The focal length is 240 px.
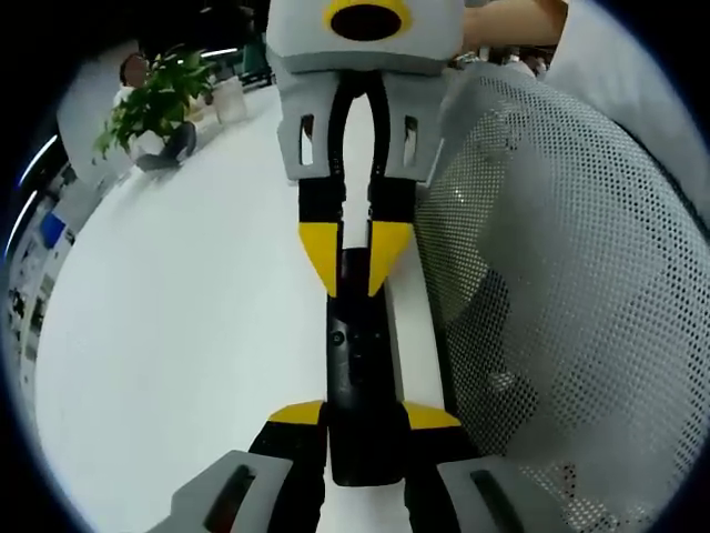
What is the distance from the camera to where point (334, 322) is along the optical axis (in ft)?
0.513

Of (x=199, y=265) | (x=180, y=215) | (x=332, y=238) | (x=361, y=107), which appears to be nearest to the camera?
(x=332, y=238)

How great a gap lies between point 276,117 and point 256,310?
1.678 ft

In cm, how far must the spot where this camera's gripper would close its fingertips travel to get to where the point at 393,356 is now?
4.0

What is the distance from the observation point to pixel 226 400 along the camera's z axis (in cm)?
14.1

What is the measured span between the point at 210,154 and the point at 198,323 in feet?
1.326

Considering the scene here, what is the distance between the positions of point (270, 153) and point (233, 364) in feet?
1.074

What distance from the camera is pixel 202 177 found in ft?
1.020

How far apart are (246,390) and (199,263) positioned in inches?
5.97

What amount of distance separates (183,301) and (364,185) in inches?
9.32

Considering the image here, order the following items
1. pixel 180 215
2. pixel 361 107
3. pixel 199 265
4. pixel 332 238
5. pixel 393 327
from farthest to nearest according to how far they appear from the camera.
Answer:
1. pixel 361 107
2. pixel 180 215
3. pixel 199 265
4. pixel 393 327
5. pixel 332 238

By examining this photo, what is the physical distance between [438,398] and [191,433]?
7.89 inches

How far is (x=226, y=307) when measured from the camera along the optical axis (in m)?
0.183

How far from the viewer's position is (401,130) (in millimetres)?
106

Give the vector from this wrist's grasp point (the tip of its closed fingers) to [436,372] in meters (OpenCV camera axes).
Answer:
(0.051, 0.012, 0.026)

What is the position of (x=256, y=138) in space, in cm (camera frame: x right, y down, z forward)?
(-22.2, -29.2, 37.0)

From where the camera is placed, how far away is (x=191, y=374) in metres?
0.149

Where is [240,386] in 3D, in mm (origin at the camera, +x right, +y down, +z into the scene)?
(-97, 79, 148)

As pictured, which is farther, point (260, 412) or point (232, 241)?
point (232, 241)

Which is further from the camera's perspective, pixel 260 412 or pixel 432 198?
pixel 432 198

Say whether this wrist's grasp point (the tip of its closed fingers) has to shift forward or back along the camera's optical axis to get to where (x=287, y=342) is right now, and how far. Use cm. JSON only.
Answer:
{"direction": "forward", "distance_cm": 4.2}

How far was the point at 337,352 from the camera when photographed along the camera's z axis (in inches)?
5.36

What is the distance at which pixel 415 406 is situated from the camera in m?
0.103

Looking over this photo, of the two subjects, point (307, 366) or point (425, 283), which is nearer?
point (307, 366)

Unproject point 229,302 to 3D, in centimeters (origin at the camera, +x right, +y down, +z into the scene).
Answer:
(-12.4, 1.7, 18.5)

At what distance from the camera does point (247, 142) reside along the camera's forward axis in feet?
1.193

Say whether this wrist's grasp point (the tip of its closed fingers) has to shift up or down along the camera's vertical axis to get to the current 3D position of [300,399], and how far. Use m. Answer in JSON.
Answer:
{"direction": "down", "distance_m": 0.030}
